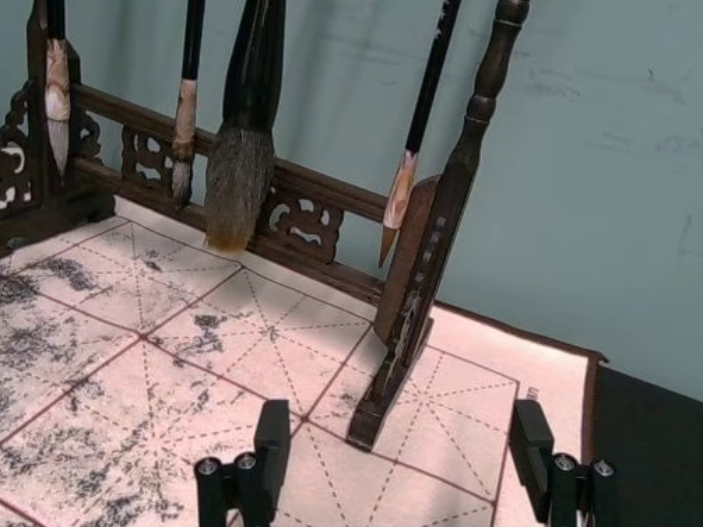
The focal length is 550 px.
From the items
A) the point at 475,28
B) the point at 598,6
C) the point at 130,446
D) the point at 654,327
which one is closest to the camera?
the point at 130,446

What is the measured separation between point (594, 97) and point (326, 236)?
0.19 m

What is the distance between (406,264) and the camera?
269mm

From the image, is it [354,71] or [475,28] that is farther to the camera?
[354,71]

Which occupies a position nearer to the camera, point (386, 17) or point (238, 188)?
point (238, 188)

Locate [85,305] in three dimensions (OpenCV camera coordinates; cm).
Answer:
(-15.3, 2.4, 32.3)

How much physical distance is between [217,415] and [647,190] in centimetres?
28.6

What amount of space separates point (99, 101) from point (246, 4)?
12.7 centimetres

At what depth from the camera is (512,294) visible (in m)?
0.39

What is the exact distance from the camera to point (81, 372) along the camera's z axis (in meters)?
0.28

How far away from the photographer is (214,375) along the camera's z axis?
0.30 metres

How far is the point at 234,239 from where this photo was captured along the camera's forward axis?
0.948ft

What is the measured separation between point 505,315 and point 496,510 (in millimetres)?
168

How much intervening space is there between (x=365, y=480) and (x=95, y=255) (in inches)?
9.14

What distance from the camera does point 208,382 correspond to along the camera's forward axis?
292mm

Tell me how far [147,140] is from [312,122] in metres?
0.12

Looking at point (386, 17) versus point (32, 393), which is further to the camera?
point (386, 17)

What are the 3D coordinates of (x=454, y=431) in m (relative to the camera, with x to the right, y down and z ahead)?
(0.055, 0.089, 0.294)

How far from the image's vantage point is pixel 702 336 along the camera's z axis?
0.36 meters

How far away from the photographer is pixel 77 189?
0.38m

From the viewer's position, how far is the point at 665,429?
1.060ft

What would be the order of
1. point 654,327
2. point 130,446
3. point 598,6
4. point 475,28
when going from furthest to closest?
point 654,327, point 475,28, point 598,6, point 130,446

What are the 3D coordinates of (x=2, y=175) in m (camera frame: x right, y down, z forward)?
(-0.207, -0.052, 0.331)
